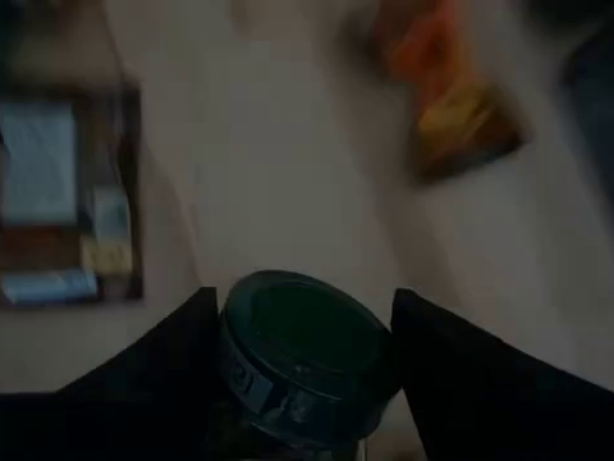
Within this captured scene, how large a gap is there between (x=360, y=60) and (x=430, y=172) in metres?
0.083

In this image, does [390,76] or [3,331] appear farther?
[390,76]

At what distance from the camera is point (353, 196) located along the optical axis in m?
0.251

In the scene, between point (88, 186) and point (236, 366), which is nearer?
point (236, 366)

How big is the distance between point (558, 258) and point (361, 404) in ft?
0.786

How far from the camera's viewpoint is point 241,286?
101 mm

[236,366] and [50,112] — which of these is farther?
[50,112]

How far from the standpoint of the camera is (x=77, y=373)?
0.679 ft

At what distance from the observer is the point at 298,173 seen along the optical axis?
0.246 meters

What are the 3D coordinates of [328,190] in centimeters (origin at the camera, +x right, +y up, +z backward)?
(1.2, 2.4, -24.8)

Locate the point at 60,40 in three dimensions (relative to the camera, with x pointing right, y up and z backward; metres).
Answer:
(-0.141, 0.109, -0.227)

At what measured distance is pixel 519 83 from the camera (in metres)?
0.285

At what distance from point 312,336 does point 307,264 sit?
14.7 centimetres

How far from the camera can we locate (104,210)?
21.1 centimetres

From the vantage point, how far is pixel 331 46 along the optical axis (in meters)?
0.261

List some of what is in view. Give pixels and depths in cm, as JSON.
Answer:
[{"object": "green lid", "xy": [307, 336], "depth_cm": 9.2}]

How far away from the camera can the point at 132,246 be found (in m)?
0.217

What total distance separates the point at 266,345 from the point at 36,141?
18.9 centimetres
